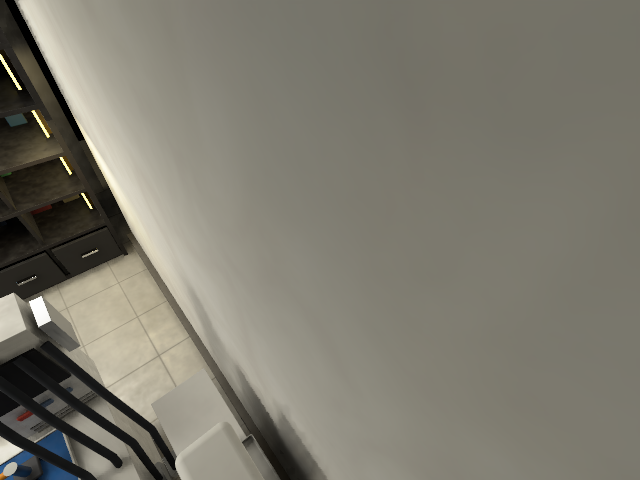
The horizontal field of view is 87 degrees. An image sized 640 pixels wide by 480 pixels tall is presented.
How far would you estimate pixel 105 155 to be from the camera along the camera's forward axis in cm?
178.7

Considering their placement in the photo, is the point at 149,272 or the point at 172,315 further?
the point at 149,272

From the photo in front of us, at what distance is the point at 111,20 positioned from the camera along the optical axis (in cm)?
59.6

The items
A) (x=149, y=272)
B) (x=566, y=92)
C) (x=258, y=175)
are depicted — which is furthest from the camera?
(x=149, y=272)

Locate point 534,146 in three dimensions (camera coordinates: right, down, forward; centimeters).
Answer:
(10.2, -4.4, 16.1)

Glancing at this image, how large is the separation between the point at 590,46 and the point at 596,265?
97mm

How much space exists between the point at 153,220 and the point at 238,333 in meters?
0.704

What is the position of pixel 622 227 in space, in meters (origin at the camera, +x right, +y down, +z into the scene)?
(0.132, -0.005, 0.148)

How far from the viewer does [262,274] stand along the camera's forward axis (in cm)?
59.3

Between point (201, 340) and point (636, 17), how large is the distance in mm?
2809

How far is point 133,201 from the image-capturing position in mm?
1754

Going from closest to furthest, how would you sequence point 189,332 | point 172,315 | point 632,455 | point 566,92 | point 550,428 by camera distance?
1. point 566,92
2. point 632,455
3. point 550,428
4. point 189,332
5. point 172,315

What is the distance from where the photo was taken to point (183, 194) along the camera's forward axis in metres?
0.784

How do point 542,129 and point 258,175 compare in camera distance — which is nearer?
point 542,129

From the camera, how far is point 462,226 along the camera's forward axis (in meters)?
0.215

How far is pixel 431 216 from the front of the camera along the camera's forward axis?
0.231 metres

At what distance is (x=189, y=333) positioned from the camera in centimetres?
261.9

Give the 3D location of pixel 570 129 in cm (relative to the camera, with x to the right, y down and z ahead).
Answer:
(10.8, -4.8, 14.7)

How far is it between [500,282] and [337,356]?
1.070ft

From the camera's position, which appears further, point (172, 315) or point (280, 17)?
point (172, 315)

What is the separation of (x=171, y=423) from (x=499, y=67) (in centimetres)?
154.2

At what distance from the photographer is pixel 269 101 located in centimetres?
32.2

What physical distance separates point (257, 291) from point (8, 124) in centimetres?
277.2
